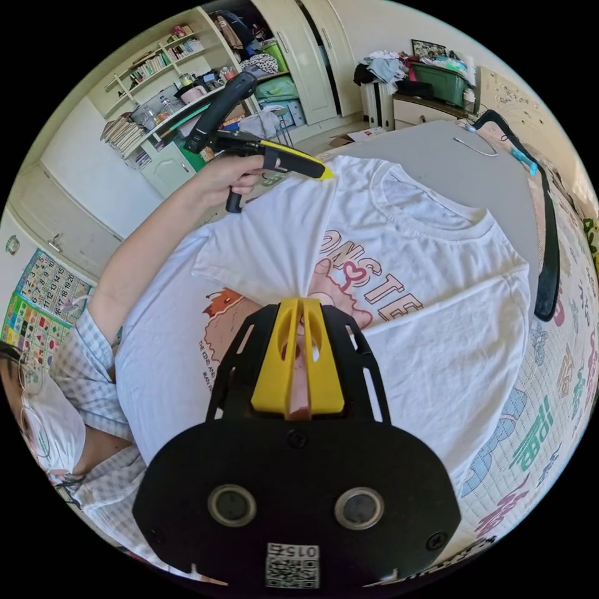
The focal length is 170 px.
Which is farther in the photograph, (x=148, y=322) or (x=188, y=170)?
(x=188, y=170)

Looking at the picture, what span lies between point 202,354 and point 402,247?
12.74 inches

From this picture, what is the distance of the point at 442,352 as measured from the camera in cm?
15.0

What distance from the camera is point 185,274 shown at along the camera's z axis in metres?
0.31

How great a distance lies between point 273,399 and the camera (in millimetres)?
60

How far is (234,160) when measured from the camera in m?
0.19

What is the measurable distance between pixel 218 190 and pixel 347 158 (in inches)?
11.42

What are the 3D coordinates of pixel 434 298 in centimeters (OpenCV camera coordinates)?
(16.3, -0.5, 17.5)

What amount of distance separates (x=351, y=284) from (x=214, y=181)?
0.24 metres

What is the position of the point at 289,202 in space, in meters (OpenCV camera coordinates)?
(-0.018, -0.179, 0.285)

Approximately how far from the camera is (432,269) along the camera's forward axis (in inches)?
7.36

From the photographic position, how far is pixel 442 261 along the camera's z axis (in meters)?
0.19

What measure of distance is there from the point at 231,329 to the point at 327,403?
203 millimetres

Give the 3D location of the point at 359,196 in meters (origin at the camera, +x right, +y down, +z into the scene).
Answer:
(0.103, -0.184, 0.262)

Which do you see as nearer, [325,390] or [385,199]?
[325,390]

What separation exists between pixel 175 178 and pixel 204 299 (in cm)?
211.5

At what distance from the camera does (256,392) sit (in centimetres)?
6.3

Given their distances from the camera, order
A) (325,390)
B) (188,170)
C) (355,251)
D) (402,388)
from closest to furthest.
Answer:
1. (325,390)
2. (402,388)
3. (355,251)
4. (188,170)

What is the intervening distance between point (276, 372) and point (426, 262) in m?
0.23

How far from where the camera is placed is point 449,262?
0.18 metres

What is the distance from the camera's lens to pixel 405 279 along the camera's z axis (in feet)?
0.64

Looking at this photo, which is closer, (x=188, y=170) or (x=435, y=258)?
(x=435, y=258)

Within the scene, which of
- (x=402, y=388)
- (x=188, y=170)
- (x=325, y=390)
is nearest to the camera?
(x=325, y=390)
